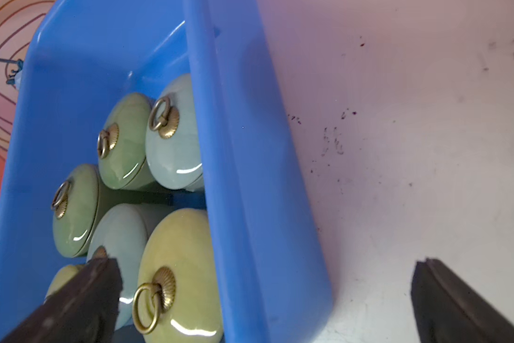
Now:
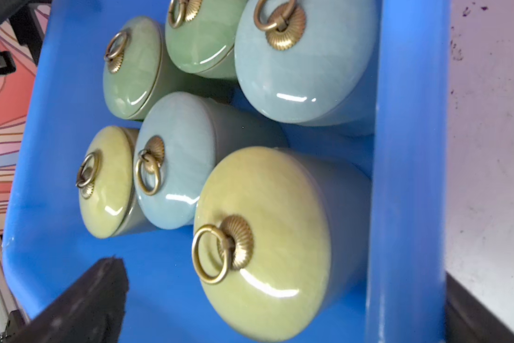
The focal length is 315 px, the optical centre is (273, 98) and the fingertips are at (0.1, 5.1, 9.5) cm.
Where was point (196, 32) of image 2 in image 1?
[118, 153]
